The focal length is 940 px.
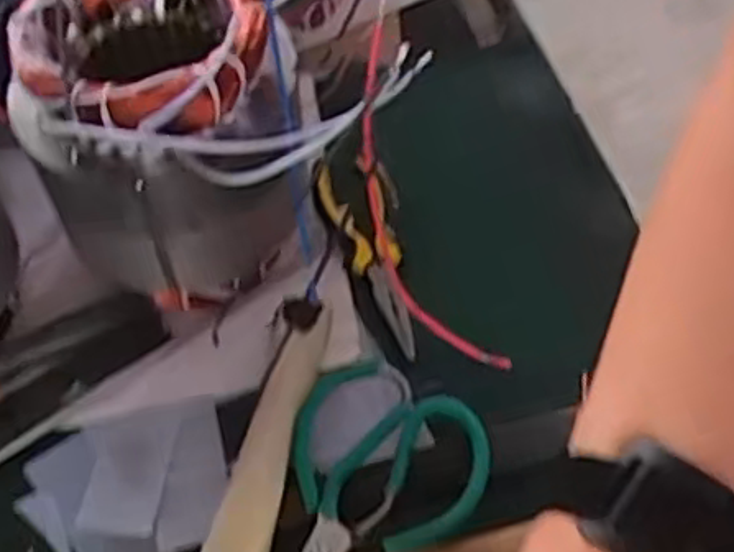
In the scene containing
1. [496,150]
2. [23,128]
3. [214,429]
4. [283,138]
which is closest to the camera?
[283,138]

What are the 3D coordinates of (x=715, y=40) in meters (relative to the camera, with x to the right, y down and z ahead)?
(0.643, -0.434, 1.784)

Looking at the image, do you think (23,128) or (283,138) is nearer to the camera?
(283,138)

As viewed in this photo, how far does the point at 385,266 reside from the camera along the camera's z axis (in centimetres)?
59.3

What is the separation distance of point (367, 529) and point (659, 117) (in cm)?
147.1

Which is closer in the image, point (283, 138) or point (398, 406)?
point (283, 138)

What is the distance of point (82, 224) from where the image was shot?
20.68 inches

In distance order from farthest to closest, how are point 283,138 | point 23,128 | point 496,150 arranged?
point 496,150
point 23,128
point 283,138

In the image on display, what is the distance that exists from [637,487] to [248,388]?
0.330 m

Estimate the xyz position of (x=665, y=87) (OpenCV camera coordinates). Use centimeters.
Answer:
(54.9, -34.4, 176.7)

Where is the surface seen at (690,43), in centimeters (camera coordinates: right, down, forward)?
(59.3, -42.5, 177.1)

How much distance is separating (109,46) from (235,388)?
0.209 meters

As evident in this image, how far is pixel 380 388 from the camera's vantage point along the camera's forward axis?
0.544 metres

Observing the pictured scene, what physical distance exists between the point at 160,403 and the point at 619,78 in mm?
1389

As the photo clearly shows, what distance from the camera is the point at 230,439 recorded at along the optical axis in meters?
0.557

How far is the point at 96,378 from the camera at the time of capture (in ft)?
1.830

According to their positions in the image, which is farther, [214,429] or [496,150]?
[496,150]

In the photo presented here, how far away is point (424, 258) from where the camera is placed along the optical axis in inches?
24.54

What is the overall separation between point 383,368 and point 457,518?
96mm

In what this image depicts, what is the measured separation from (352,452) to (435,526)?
0.063 meters

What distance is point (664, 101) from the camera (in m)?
1.776

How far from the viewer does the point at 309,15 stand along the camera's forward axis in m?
0.732

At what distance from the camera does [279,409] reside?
0.520 metres
